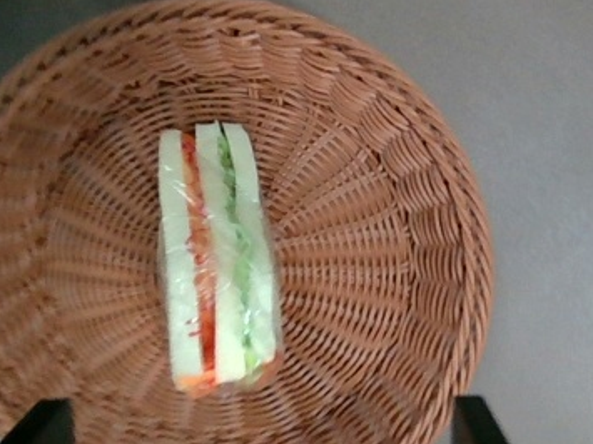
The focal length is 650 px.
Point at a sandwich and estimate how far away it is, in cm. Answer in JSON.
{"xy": [217, 267], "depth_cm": 30.5}
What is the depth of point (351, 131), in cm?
36.5
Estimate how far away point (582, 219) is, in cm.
38.4
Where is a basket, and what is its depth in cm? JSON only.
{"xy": [44, 251], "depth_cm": 37.5}
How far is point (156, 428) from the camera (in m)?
0.38
